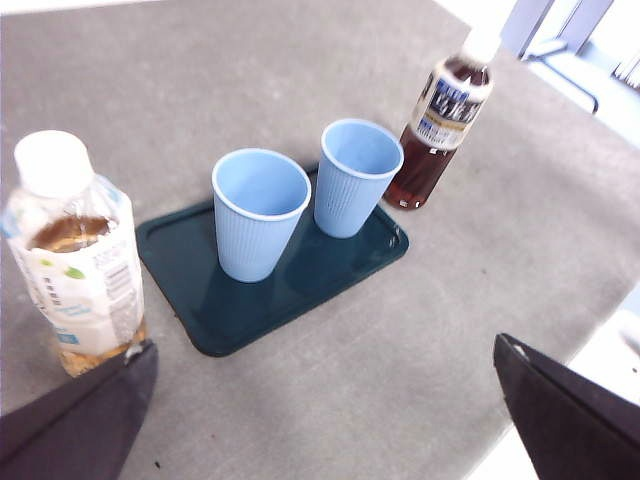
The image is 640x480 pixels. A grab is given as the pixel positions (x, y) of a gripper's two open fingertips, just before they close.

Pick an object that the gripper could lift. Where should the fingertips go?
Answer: [[314, 152], [395, 185]]

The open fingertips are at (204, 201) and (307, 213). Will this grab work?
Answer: Yes

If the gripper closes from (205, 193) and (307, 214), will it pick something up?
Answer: Yes

